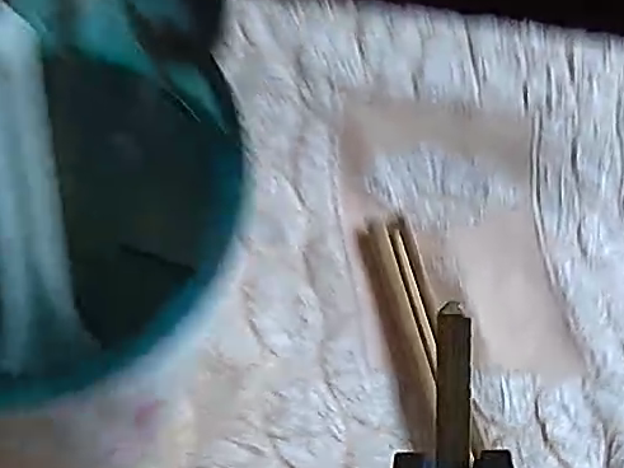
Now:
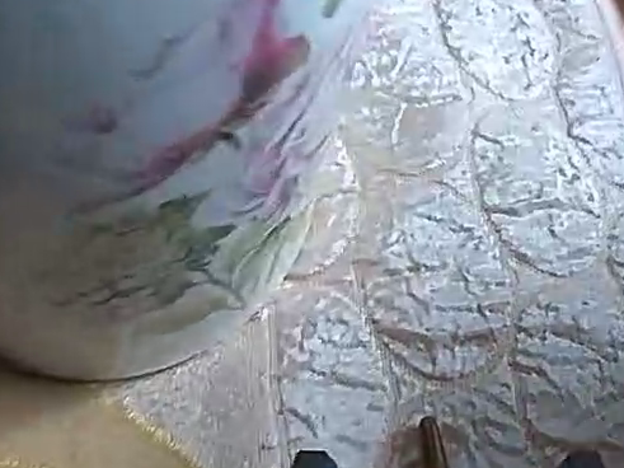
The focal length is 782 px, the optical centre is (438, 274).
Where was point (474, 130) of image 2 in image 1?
[265, 385]
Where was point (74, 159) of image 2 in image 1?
[69, 455]
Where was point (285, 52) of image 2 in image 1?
[157, 406]
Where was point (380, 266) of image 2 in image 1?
out of view
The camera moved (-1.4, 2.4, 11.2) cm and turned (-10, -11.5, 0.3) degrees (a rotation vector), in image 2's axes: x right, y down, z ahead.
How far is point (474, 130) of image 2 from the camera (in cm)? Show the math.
In image 1: (265, 385)
Lens distortion: small
Without the rotation = (265, 385) rotated by (10, 11.5, -0.3) degrees = (426, 247)
Parallax in y = 247 - 130 = 117 px
Pixels from centre = 247 - 274 = -27 px
Depth = (focal length * move down - pixels from centre * move ahead) / parallax = (782 * 2.4 - (-27) * 11.2) / 117 = (1876.8 - (-302.4)) / 117 = 2179.2 / 117 = 18.6 cm
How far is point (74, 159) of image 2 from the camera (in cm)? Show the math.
In image 1: (69, 455)
Lens distortion: too large to triangulate
Estimated depth: about 7.3 cm
